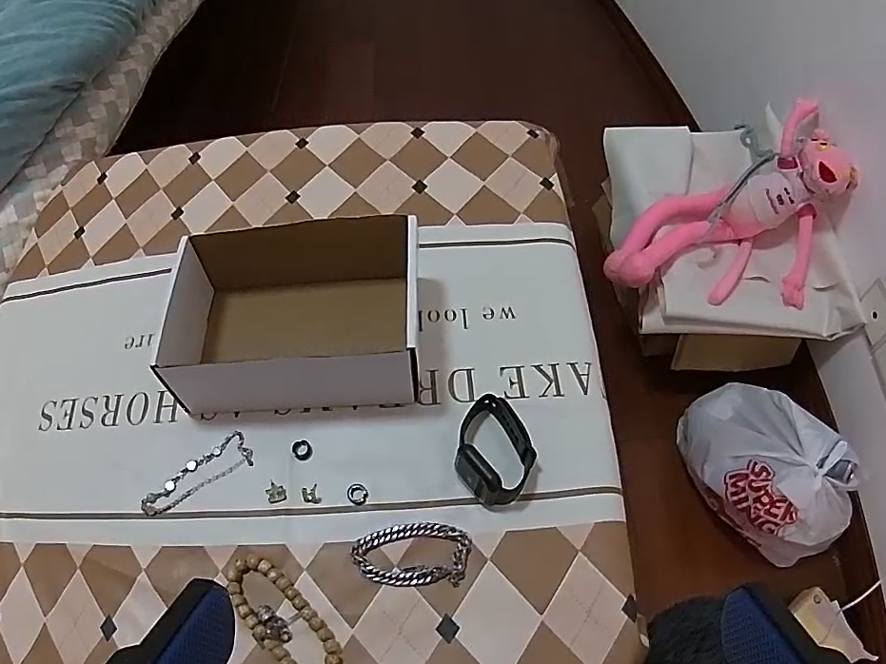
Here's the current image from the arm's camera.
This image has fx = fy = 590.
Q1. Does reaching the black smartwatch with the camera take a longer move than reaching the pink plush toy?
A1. no

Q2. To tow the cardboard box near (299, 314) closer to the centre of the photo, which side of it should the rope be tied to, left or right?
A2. right

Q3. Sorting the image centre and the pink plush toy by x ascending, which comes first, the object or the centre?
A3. the centre

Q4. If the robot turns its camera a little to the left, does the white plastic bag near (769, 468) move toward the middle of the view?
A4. no

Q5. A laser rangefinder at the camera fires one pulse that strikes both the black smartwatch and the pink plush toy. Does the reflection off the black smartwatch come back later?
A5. no

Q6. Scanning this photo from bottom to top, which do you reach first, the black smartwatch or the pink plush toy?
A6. the black smartwatch

